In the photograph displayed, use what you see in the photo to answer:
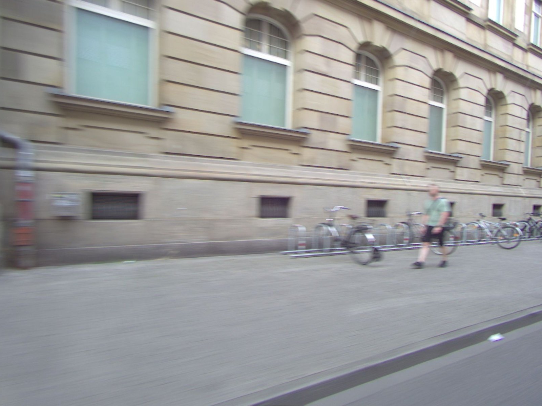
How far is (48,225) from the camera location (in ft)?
18.4

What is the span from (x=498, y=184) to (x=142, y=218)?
13.5 meters

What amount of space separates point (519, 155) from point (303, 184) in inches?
463

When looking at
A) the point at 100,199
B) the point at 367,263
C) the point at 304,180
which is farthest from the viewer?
the point at 304,180

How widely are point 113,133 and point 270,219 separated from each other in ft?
11.9

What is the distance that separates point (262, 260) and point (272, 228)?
3.89 ft

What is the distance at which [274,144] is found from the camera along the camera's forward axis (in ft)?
26.4

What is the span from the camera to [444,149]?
1192cm

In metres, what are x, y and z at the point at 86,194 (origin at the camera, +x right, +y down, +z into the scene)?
(-3.34, -0.15, 6.15)

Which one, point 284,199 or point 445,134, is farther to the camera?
point 445,134

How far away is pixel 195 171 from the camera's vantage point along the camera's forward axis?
270 inches

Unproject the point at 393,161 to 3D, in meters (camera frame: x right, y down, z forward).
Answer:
(3.75, -1.23, 10.13)

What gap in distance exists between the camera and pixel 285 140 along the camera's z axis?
8196mm

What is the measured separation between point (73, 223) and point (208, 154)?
9.23 ft

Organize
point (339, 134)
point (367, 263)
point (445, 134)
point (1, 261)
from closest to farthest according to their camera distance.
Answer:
1. point (1, 261)
2. point (367, 263)
3. point (339, 134)
4. point (445, 134)

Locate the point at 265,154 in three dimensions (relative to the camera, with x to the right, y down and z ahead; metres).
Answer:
(-0.12, -1.12, 7.97)

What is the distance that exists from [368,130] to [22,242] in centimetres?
906

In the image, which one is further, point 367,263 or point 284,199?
point 284,199

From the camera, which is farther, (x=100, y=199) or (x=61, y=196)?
(x=100, y=199)

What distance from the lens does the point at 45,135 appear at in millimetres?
5788

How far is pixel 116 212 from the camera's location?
20.6 feet

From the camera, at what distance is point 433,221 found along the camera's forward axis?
691 cm

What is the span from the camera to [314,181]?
8330 millimetres
